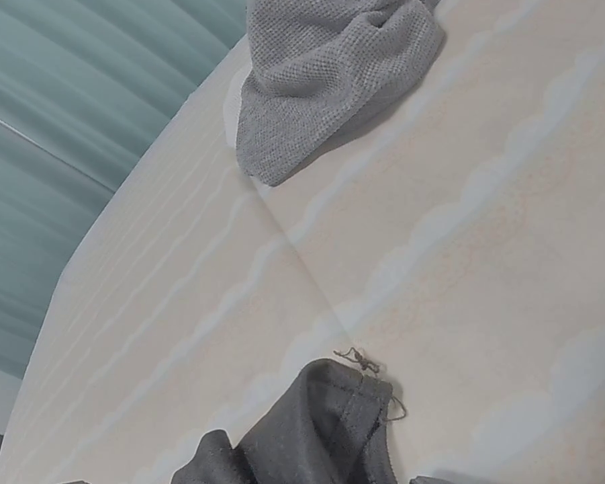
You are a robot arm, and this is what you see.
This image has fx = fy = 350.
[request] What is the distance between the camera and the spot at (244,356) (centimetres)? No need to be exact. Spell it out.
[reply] eighteen centimetres
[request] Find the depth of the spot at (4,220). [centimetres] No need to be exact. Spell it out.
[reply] one hundred thirty-two centimetres
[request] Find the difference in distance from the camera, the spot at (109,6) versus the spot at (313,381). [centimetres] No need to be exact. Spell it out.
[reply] ninety-three centimetres
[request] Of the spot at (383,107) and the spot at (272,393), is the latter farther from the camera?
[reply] no
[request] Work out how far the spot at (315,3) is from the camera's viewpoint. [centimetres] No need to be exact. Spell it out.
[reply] twenty-two centimetres
